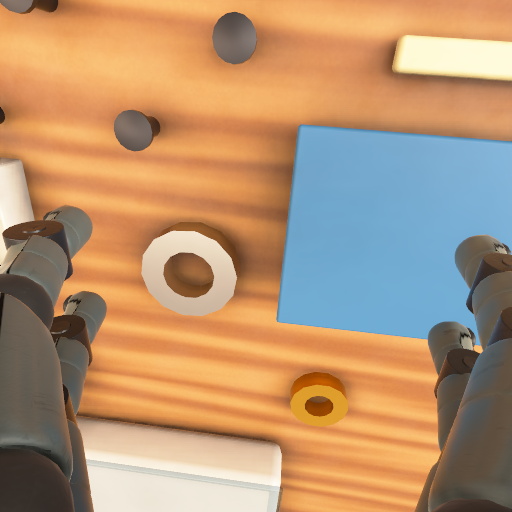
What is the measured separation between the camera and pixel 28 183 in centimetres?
30.9

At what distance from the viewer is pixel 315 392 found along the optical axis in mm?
356

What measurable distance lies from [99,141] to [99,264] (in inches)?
4.57

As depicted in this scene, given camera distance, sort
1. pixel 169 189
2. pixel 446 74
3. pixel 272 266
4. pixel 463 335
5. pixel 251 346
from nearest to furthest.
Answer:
1. pixel 463 335
2. pixel 446 74
3. pixel 169 189
4. pixel 272 266
5. pixel 251 346

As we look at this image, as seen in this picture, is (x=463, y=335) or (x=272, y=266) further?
(x=272, y=266)

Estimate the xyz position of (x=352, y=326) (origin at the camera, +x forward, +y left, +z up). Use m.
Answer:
(0.274, -0.076, -0.055)

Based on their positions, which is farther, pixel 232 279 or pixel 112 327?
pixel 112 327

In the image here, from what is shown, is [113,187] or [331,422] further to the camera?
[331,422]

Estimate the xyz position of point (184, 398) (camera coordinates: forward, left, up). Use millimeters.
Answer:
(403, 83, -164)

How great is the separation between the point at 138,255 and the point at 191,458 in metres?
0.235

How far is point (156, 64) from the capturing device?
25.8 centimetres

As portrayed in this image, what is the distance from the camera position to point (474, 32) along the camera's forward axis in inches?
9.12

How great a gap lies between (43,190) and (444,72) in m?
0.329

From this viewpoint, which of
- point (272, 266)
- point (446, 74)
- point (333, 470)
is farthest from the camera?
point (333, 470)

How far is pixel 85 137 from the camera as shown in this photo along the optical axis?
28.6cm

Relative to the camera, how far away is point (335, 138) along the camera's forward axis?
21.6 cm

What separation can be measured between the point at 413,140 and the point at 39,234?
0.204 m

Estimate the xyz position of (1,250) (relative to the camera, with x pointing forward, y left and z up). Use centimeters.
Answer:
(33.8, 24.6, 0.5)

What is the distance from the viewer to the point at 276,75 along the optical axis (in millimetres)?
254

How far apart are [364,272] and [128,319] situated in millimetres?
243

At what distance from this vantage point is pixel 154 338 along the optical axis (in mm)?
370

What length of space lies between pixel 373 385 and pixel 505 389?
0.342 meters

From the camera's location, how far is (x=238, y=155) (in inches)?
11.05
